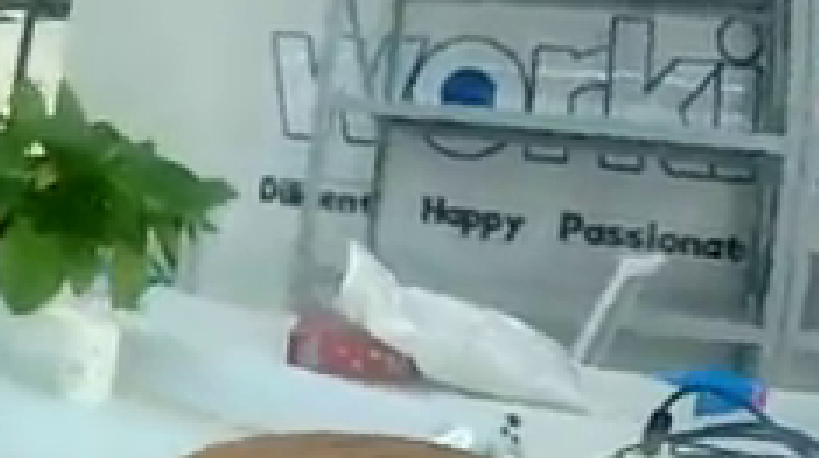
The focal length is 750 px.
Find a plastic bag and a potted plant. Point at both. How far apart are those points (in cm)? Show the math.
Plastic bag: pixel (470, 347), depth ≈ 87.4 cm
Potted plant: pixel (82, 215), depth ≈ 71.7 cm
Offset across the image ≈ 44.4 cm
Depth offset = 87.4 − 71.7 = 15.7 cm
Distance = √(offset across the image² + depth offset²) = √(44.4² + 15.7²) = 47.1 cm
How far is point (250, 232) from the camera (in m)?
3.149
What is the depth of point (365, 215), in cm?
295.2
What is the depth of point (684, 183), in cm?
263.9
